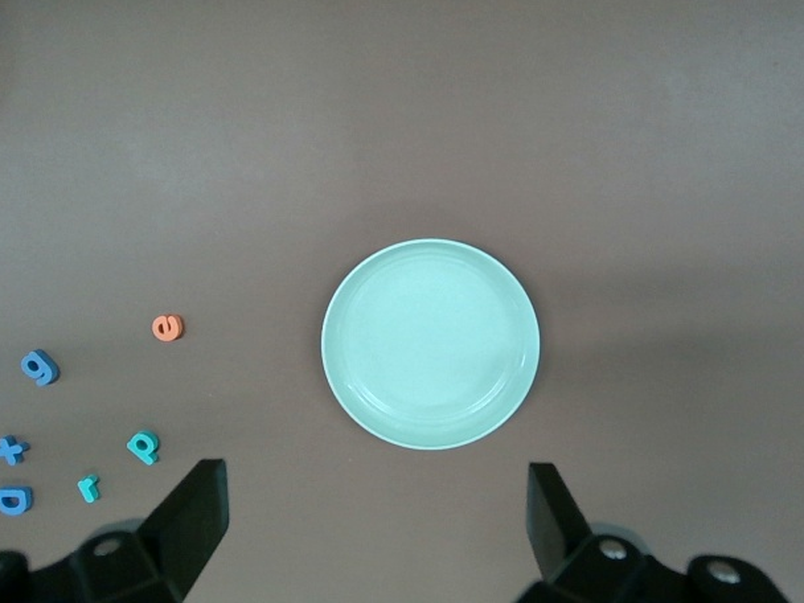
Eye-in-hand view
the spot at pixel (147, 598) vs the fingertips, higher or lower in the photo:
lower
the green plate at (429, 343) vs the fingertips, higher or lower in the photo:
higher
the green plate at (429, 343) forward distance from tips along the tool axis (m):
0.323
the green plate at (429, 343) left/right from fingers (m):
right: 0.026
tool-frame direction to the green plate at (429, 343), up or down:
down
